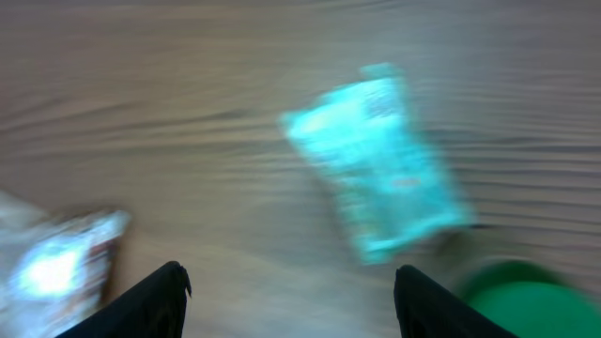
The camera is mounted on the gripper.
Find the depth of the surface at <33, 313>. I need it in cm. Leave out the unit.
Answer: 27.3
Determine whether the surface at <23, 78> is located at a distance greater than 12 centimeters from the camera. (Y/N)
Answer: Y
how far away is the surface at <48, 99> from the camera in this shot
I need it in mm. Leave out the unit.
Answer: 287
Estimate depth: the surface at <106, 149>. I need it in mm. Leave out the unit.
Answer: 278
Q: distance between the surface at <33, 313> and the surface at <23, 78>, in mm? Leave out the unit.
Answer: 220
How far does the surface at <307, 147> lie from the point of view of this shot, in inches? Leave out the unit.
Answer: 9.2
